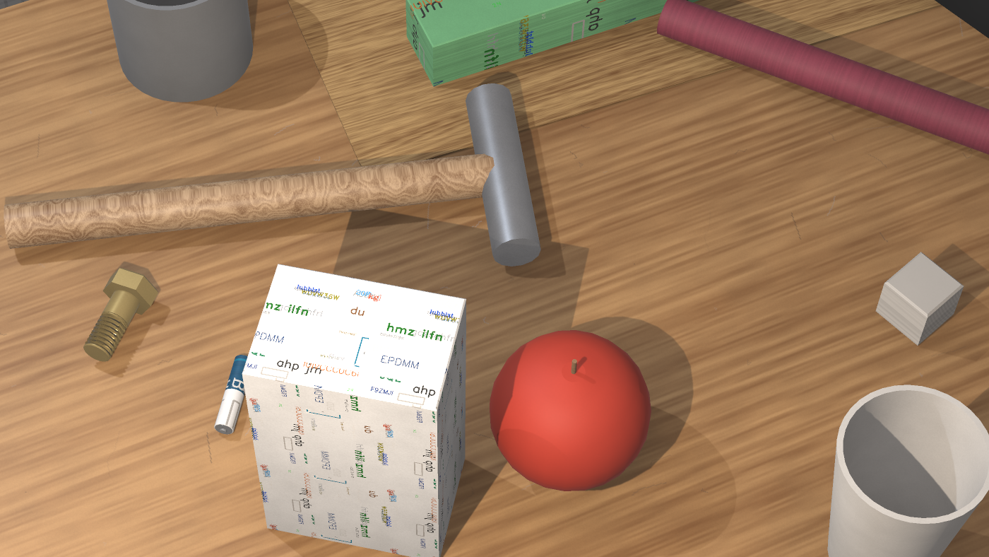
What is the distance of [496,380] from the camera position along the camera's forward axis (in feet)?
3.504

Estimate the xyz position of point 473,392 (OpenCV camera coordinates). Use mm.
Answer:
(-11, 61, 1122)

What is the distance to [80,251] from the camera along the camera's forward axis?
3.833 ft

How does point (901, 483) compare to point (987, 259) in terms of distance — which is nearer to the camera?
point (901, 483)

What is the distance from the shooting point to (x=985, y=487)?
97.7 centimetres

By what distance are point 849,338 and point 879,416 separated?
0.131m

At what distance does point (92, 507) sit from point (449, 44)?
338 millimetres

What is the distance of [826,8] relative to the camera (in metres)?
1.275

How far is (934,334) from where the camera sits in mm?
1147

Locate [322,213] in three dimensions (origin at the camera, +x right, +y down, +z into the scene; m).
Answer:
(-0.097, -0.036, 1.172)

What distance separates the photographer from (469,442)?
3.623ft

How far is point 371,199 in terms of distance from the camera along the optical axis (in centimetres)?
116.8

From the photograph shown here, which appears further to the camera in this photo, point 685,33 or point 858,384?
point 685,33

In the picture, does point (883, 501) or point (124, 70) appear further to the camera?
point (124, 70)

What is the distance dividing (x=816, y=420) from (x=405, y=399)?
27.7 centimetres

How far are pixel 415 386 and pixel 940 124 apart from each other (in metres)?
0.415

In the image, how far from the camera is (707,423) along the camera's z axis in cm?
111.3
